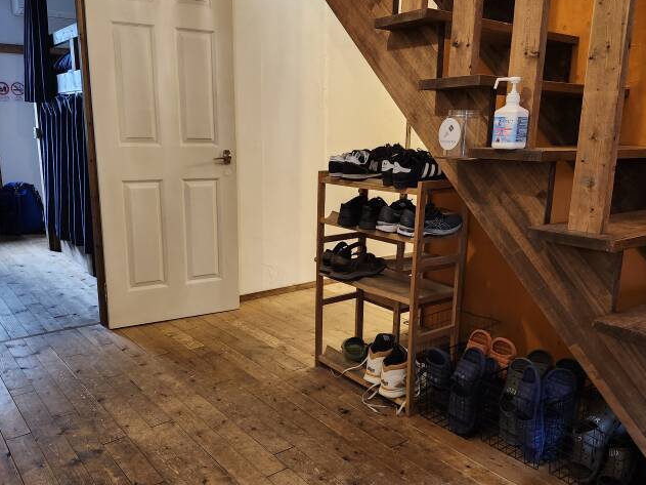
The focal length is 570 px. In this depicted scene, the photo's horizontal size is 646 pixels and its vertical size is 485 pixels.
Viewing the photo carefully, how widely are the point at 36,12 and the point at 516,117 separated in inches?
160

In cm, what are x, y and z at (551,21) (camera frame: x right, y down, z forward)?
(85, -82, 214)

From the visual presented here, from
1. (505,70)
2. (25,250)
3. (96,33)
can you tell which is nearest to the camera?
(505,70)

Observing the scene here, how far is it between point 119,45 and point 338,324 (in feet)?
6.14

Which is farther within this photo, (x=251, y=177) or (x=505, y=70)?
(x=251, y=177)

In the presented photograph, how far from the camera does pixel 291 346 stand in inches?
113

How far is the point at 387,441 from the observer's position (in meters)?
2.01

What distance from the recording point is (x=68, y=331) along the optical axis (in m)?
3.03

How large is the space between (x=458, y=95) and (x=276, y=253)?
227 centimetres

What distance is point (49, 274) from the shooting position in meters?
4.30

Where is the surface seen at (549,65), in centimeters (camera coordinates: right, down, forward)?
(82, -65, 209)

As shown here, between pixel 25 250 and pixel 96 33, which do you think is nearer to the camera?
pixel 96 33

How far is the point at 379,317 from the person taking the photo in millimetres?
3389

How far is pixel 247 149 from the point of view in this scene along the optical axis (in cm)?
348

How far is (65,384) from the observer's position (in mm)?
2413

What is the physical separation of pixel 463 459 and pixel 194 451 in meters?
0.92

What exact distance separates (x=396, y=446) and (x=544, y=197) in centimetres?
103

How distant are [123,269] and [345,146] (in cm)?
172

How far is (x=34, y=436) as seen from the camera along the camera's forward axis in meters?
2.01

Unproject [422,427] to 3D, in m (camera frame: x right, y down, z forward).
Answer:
(0.37, 0.69, 2.11)

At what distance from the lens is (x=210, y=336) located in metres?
2.99

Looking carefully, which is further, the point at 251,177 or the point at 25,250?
the point at 25,250

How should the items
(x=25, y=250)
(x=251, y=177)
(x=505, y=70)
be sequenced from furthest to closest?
(x=25, y=250) > (x=251, y=177) > (x=505, y=70)
